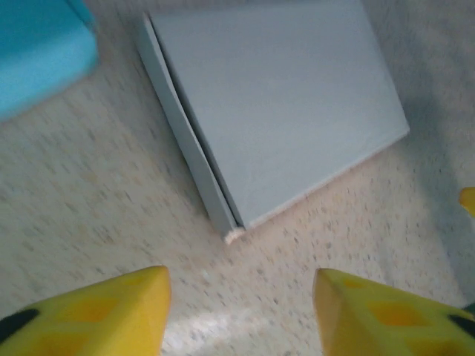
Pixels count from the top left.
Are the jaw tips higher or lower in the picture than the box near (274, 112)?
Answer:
Lower
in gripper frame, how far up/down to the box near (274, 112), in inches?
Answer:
Up: 1.0 in
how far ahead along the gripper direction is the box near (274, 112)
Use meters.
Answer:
0.116 m
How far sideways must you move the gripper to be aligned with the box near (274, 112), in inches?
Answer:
Right: 0.8 in
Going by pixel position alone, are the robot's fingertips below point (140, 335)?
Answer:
No
